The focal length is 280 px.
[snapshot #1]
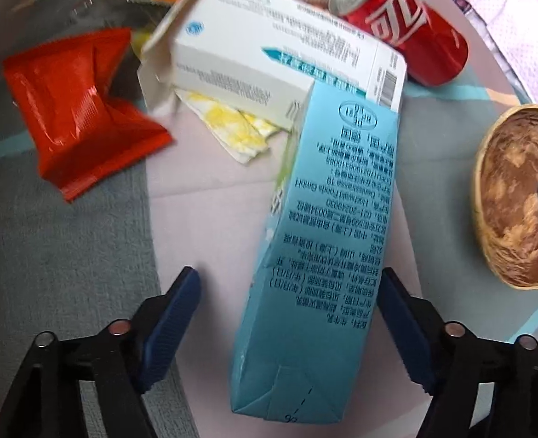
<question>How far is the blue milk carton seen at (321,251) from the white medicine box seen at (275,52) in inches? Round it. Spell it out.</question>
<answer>four inches</answer>
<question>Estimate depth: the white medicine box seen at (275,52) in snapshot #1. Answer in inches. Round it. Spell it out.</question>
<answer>five inches</answer>
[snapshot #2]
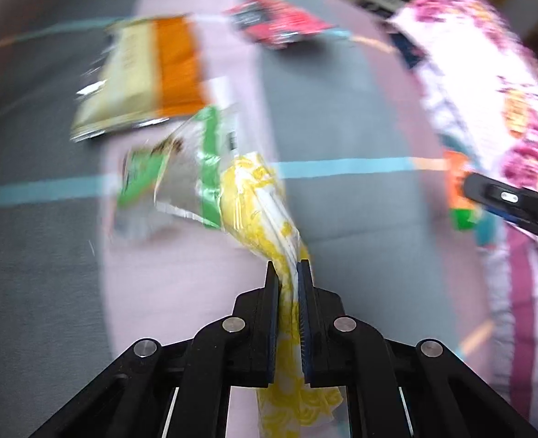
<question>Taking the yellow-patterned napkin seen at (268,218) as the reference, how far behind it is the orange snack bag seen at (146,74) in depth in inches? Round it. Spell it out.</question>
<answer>two inches</answer>
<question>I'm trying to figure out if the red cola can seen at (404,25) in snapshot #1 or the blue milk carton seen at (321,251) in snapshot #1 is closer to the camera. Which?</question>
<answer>the blue milk carton</answer>
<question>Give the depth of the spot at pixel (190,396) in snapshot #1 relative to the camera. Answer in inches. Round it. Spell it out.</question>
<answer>four inches</answer>
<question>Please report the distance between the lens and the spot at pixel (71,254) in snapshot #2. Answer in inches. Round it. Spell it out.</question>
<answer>six inches</answer>
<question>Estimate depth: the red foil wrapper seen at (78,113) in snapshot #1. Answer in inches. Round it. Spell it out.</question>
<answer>four inches</answer>
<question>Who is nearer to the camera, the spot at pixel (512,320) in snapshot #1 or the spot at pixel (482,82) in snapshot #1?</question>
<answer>the spot at pixel (512,320) in snapshot #1</answer>
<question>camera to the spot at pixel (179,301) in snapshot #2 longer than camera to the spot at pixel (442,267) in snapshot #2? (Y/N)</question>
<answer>N</answer>
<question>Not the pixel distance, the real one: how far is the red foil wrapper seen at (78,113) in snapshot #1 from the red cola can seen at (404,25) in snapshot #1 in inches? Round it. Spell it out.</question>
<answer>seven inches</answer>
